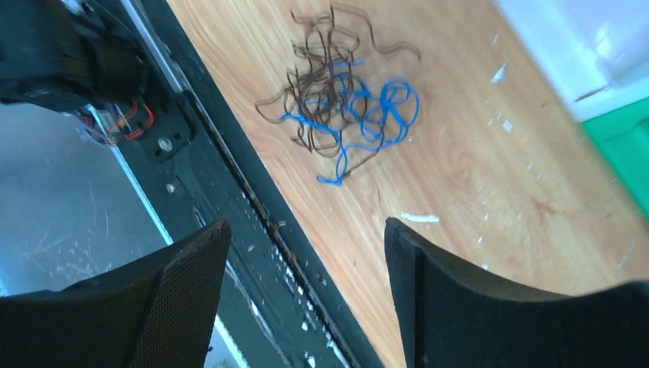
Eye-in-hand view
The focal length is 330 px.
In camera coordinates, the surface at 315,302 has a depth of 0.36 metres.
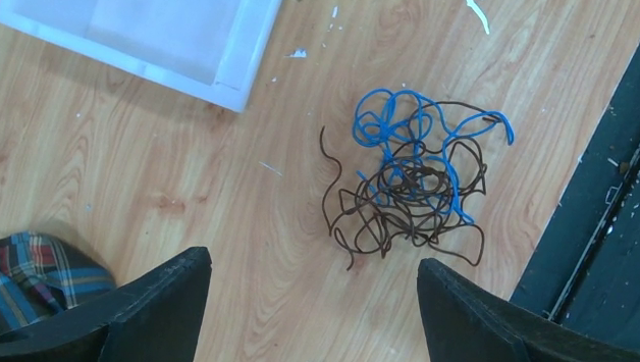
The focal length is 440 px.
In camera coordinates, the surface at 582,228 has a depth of 0.33 metres.
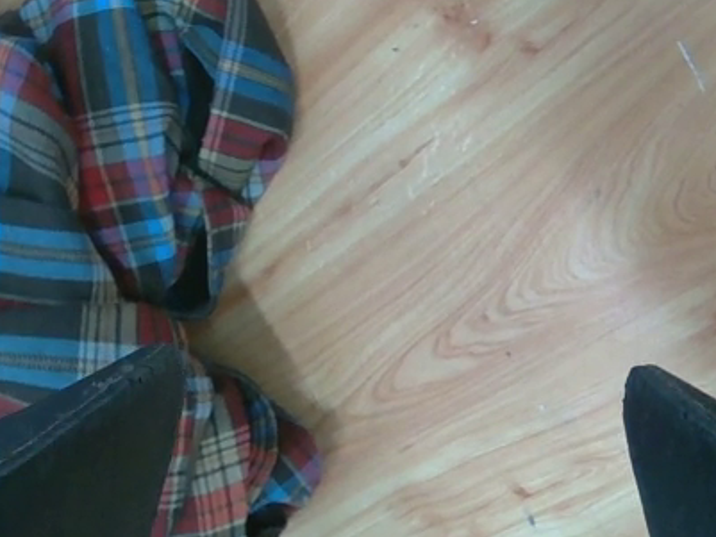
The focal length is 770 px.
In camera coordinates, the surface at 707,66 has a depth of 0.30 metres.
